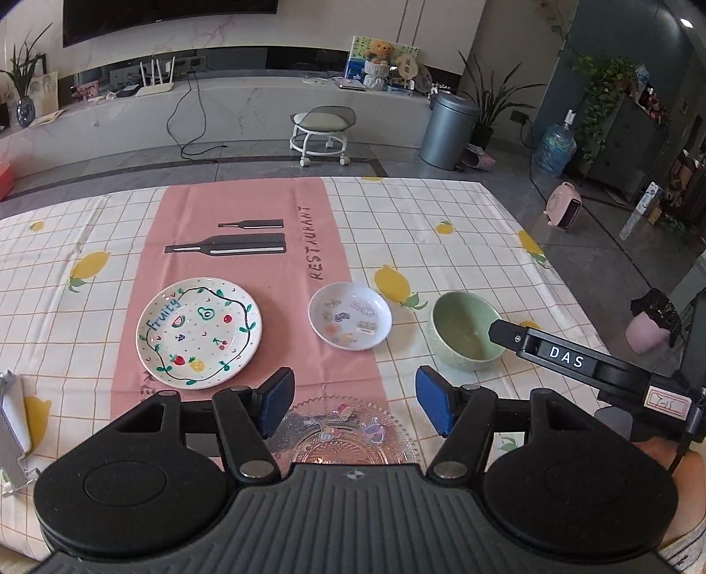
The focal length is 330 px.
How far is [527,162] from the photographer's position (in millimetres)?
2193

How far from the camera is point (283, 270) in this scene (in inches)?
17.06

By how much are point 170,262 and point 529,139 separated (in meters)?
2.712

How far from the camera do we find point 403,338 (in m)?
0.397

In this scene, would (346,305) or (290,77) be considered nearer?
(346,305)

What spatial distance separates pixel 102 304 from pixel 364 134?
5.472 ft

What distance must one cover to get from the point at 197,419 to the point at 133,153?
6.137 ft

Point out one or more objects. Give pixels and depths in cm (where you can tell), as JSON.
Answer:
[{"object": "small white dish", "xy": [351, 315], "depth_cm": 40.1}, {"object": "pink placemat", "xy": [247, 246], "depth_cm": 45.0}, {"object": "clear glass plate", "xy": [349, 434]}, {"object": "green bowl", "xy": [466, 336], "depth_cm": 40.1}, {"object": "lemon-print tablecloth", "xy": [441, 246], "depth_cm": 53.1}]

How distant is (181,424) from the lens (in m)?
0.075

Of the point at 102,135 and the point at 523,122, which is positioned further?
the point at 523,122

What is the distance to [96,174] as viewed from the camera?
1204mm

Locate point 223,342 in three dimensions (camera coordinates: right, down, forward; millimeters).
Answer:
(-143, 52, 340)

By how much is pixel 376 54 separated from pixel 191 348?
183.9cm

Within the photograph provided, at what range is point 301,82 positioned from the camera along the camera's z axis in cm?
147.3

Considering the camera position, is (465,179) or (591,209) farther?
(591,209)

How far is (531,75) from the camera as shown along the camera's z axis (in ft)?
5.725

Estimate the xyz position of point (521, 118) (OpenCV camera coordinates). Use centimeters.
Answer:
(128.8, -135.7, 204.4)

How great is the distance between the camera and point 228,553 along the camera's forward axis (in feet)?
0.120
